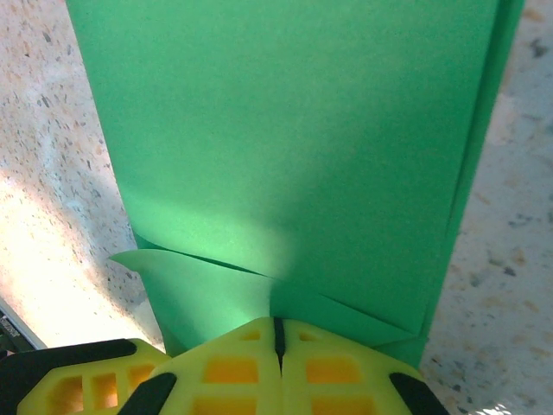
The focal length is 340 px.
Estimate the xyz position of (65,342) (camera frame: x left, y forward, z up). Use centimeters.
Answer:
(17.2, 27.1, -10.7)

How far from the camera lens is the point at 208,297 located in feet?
0.347

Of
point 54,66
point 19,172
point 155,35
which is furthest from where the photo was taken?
point 19,172

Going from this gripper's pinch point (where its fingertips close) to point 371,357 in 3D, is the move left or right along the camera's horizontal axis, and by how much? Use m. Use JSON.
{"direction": "right", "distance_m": 0.017}

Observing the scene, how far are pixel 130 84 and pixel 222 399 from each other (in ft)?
0.258

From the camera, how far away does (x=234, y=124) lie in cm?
7.3

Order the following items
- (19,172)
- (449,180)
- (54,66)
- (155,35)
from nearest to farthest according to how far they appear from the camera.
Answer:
1. (449,180)
2. (155,35)
3. (54,66)
4. (19,172)

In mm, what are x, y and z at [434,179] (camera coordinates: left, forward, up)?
(-25, 54, 5)

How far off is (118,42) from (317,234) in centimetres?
6.9

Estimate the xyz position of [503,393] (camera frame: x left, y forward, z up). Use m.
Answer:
(-0.042, 0.062, -0.034)

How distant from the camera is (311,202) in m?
0.069

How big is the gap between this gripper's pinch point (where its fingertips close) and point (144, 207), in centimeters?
5.9

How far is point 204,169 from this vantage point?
0.276 ft

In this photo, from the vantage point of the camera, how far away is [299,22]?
5.6 centimetres

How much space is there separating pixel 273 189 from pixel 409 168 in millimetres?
29

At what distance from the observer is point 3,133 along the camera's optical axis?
0.166 meters

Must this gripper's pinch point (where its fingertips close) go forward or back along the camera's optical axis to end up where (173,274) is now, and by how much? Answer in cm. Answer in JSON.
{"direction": "forward", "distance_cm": 2.0}

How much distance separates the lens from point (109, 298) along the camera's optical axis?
6.62 inches

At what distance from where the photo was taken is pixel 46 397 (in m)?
0.099

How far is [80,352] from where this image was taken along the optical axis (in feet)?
0.366

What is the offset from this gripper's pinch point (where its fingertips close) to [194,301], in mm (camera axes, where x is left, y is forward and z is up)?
(29, 18, 5)

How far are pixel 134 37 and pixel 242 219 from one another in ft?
0.167

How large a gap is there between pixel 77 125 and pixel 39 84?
25 mm

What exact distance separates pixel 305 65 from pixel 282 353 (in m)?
0.056

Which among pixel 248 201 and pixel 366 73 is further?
pixel 248 201

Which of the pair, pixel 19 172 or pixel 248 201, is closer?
pixel 248 201

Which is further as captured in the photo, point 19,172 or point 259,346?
point 19,172
